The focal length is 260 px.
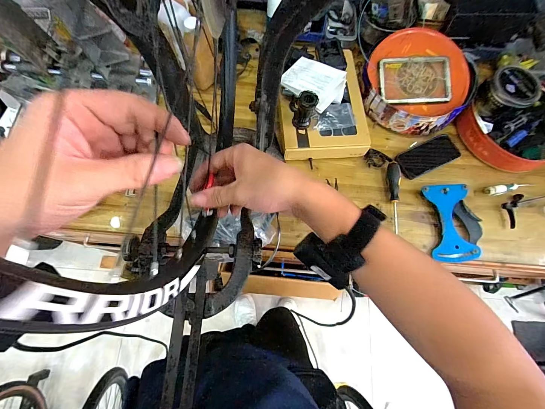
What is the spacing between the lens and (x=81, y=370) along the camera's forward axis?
125.1 centimetres

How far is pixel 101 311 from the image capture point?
9.8 centimetres

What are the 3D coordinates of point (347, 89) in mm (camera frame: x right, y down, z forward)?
(205, -315, 721)

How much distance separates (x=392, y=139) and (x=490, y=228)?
349 mm

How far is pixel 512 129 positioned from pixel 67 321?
999mm

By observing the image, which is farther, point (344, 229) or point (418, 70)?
point (418, 70)

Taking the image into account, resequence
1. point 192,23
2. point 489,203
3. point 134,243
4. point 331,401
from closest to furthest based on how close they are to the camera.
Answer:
1. point 134,243
2. point 331,401
3. point 192,23
4. point 489,203

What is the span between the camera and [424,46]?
2.386 feet

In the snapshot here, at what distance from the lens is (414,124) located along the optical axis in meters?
0.70

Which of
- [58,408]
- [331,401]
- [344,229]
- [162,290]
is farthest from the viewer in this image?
[58,408]

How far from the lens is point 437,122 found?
69.8 centimetres

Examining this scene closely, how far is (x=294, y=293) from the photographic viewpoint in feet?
2.96

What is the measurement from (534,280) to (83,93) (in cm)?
159.8

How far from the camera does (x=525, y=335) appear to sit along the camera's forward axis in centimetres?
145.4

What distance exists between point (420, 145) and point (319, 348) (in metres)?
1.06

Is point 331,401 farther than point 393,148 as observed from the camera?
No

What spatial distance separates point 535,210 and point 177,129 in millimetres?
896

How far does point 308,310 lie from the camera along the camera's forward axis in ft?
4.19

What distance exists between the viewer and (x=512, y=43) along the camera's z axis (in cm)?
76.8

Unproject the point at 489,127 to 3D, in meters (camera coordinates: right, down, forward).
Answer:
(0.619, -0.221, 0.753)

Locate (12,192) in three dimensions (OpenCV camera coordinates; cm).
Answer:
(-15.4, -0.7, 15.6)

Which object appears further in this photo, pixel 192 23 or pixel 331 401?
pixel 192 23

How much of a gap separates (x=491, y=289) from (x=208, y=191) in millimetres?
1611
